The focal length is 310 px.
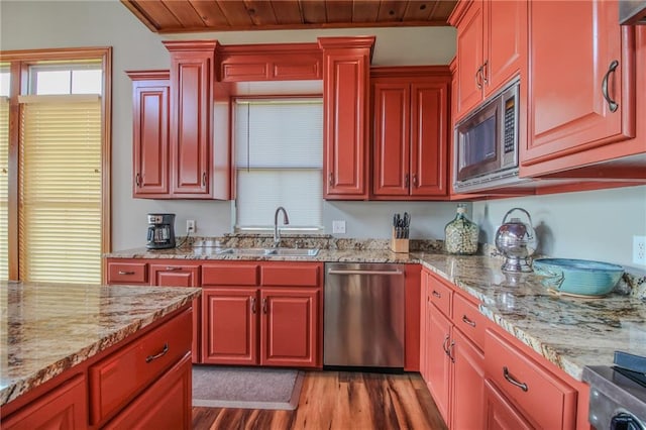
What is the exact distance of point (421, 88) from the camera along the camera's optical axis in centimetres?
252

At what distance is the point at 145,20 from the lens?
2854mm

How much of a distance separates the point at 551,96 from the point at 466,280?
0.83 metres

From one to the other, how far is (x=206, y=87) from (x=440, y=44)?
2.15 meters

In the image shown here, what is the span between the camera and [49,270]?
311 centimetres

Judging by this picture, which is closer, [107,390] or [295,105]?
[107,390]

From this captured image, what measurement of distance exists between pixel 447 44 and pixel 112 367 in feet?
10.9

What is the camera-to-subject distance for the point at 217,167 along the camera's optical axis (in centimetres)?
270

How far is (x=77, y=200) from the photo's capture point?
3.08m

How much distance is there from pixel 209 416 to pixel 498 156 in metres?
2.21

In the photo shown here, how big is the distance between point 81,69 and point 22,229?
172cm

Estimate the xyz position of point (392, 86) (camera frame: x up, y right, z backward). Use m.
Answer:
(1.06, 0.57, -2.54)

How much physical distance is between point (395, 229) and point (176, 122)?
2069 mm

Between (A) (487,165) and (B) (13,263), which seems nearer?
(A) (487,165)

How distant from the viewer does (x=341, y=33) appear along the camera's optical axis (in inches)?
115

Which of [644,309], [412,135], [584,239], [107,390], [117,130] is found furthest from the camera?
[117,130]

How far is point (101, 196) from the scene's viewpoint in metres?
3.04

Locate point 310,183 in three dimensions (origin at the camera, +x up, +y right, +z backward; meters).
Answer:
(0.31, -0.12, -2.99)

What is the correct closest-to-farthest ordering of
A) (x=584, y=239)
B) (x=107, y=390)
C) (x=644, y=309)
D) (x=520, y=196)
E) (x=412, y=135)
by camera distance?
(x=107, y=390)
(x=644, y=309)
(x=584, y=239)
(x=520, y=196)
(x=412, y=135)

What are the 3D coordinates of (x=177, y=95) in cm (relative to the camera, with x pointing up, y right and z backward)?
(101, -123, -261)

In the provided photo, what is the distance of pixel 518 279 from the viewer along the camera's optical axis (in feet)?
4.86

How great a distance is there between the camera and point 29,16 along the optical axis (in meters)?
3.09
